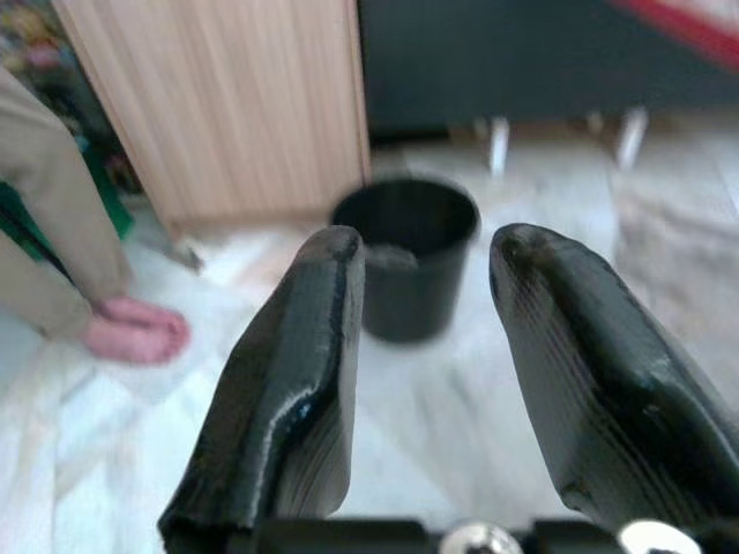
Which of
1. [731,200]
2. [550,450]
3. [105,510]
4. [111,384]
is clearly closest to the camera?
[550,450]

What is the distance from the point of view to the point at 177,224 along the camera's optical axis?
1295 mm

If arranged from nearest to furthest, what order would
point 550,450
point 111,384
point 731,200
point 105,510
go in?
point 550,450, point 105,510, point 111,384, point 731,200

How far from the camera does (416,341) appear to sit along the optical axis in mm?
994

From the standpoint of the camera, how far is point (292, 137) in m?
1.10

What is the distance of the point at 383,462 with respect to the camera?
847 mm

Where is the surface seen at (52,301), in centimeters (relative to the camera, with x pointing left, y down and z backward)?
(60.6, 6.0, -91.6)

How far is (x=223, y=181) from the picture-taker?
1.19 metres

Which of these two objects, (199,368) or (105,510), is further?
(199,368)

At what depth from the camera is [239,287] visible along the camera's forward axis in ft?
3.88

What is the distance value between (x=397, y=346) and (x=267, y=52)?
0.67m

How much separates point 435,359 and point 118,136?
0.89 m

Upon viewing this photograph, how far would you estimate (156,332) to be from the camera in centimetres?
104.9

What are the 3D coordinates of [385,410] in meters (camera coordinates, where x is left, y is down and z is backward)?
(-0.040, 0.271, -0.914)

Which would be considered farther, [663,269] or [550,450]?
[663,269]

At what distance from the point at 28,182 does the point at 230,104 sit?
0.42 m

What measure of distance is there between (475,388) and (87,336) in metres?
0.81

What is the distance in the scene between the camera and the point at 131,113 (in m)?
1.06

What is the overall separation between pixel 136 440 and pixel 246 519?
1.01 m

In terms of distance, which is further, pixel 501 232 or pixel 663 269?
pixel 663 269

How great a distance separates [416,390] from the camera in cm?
93.6

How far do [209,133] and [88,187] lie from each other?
0.947 feet

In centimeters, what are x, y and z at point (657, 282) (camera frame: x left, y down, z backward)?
(-66.1, 2.5, -105.0)
